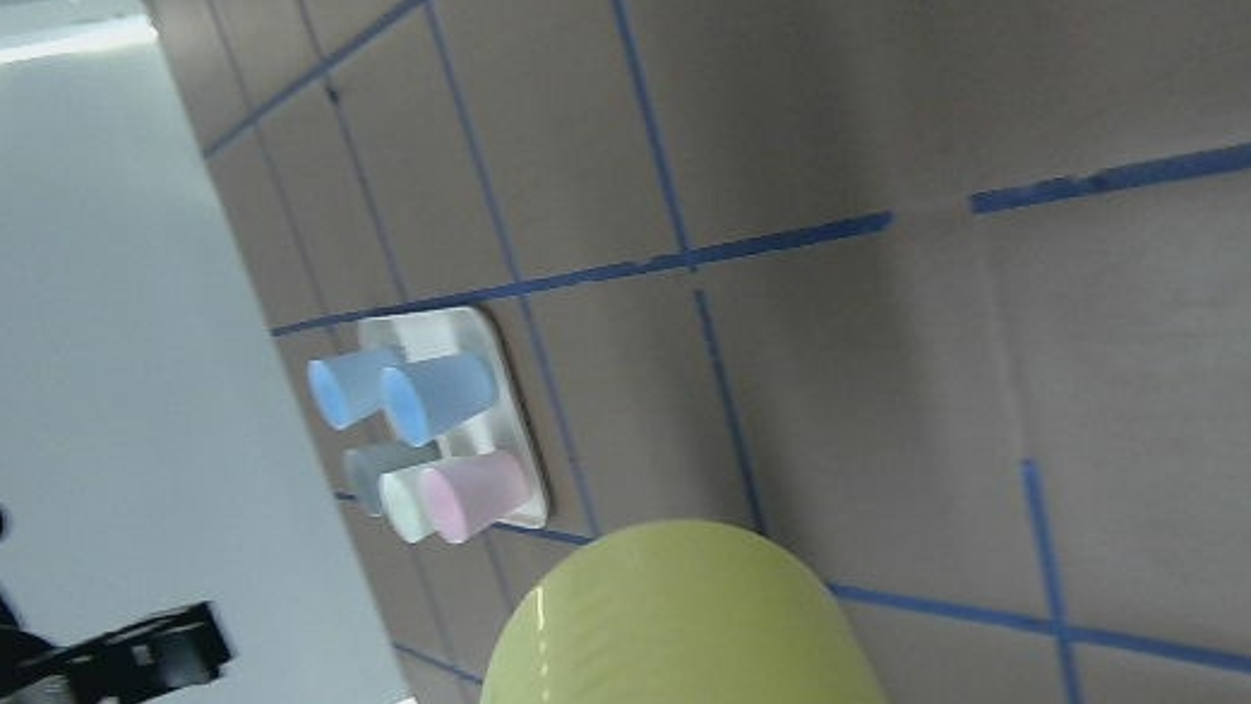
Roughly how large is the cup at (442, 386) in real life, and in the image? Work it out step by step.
True size ≈ 10.0 cm
Edge pixels: (390, 413), (486, 365)
Size in pixels = √((486 - 390)² + (413 - 365)²) = 107 px
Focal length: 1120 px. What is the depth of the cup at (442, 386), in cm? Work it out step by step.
Distance = focal length · true size / size in pixels = 1120 · 10.0 / 107 = 104.7 cm
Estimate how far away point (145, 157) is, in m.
1.588
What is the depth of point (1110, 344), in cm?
52.9
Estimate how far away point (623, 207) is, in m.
0.790
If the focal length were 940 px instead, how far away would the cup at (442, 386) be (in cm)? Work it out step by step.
Distance = focal length · true size / size in pixels = 940 · 10.0 / 107 = 87.9 cm
